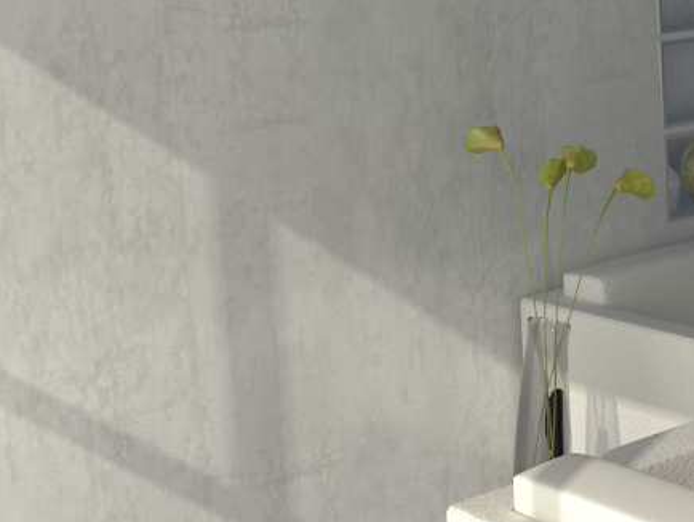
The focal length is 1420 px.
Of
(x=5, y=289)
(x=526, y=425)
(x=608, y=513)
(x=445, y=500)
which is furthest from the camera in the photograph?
(x=445, y=500)

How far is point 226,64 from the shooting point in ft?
9.75

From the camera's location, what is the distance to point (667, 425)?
123 inches

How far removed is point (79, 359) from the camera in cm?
288

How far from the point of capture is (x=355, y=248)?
3221 mm

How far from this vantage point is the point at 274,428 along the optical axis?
3164 mm

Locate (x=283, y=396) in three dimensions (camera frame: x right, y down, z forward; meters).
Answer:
(-0.14, 0.29, 3.17)

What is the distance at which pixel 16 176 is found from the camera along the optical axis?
2755 millimetres

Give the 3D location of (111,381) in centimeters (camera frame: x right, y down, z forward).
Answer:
(-48, 24, 293)

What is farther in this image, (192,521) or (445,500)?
(445,500)

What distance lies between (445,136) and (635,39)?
2.17 feet

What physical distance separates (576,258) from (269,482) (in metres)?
0.99

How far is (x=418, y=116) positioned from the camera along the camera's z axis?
3266 mm

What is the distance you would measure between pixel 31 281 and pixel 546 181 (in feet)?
3.68

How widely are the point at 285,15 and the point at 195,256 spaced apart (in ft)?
1.81

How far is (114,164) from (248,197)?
321 mm

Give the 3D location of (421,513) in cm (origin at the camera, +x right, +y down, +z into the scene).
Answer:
(18, 59, 343)

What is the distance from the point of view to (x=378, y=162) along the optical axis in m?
3.22

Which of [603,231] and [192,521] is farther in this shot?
[603,231]

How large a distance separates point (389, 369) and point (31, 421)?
0.86m

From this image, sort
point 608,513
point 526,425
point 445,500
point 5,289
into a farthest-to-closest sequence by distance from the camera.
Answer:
point 445,500
point 526,425
point 5,289
point 608,513

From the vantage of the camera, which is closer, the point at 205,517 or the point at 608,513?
the point at 608,513

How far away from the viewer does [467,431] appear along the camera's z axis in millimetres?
3478
